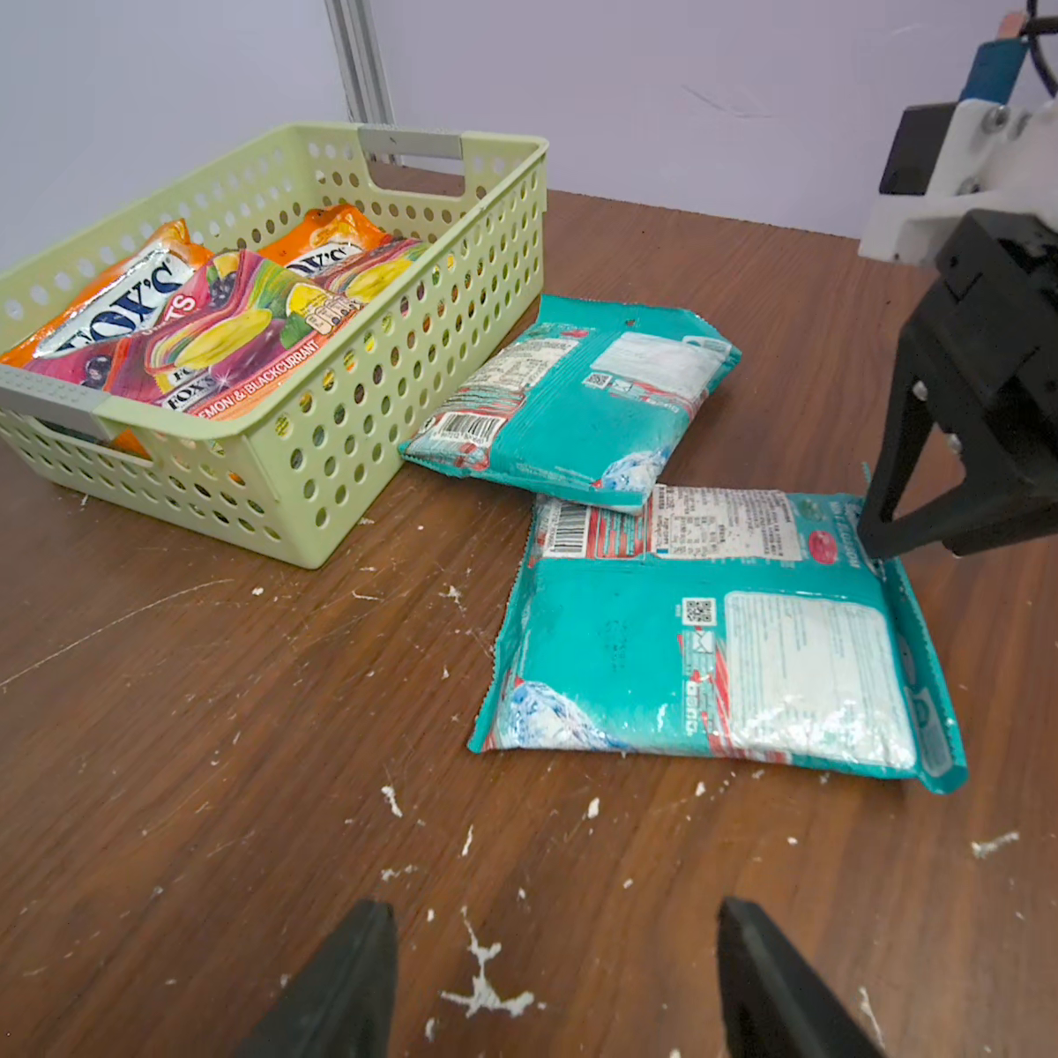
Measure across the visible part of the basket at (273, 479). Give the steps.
Physical size ≈ 31.9 cm
Edge pixels: (50, 479), (543, 213)
Apparent size = √((543 - 50)² + (479 - 213)²) = 560 px
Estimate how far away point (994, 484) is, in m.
0.166
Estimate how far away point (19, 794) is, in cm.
22.3
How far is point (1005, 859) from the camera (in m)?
0.190
